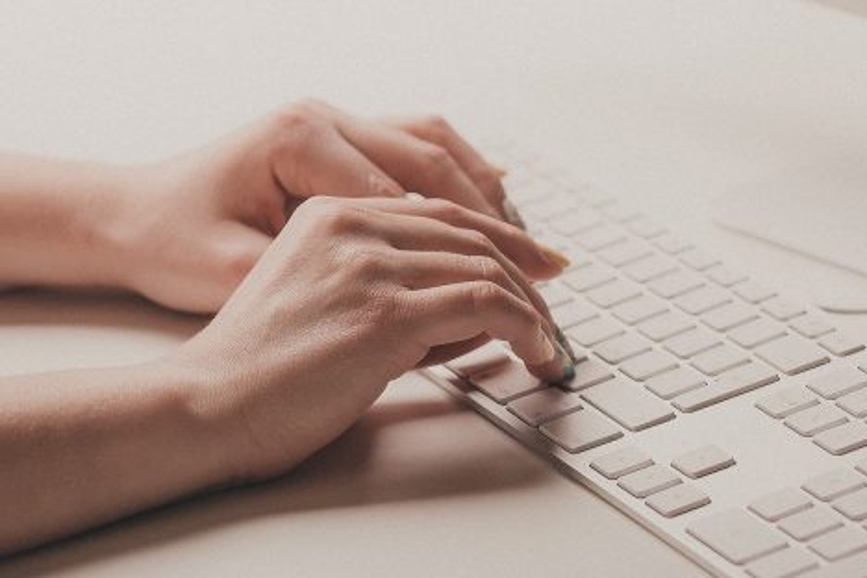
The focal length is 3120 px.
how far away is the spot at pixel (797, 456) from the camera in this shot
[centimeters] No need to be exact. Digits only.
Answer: 85
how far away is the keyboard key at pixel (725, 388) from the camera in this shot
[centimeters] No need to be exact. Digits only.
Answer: 88
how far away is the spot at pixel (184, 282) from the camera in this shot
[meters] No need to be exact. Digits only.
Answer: 0.95
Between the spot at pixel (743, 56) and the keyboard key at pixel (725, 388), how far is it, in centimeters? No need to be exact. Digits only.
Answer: 35
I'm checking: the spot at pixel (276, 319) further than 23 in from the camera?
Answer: Yes.
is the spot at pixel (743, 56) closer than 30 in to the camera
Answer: No.
